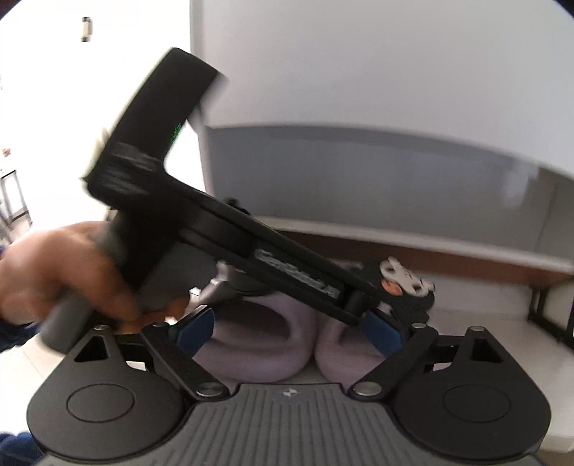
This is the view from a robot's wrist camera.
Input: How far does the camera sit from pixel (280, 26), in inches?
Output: Roughly 8.1 inches.
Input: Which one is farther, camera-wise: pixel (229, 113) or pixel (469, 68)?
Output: Pixel (229, 113) is more distant.
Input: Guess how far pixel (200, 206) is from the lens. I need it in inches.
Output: Pixel (200, 206) sits about 4.6 inches away.
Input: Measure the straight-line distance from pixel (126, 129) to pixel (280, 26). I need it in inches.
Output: The distance is about 8.2 inches.
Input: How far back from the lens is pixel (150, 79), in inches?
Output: The camera is 4.2 inches from pixel (150, 79).
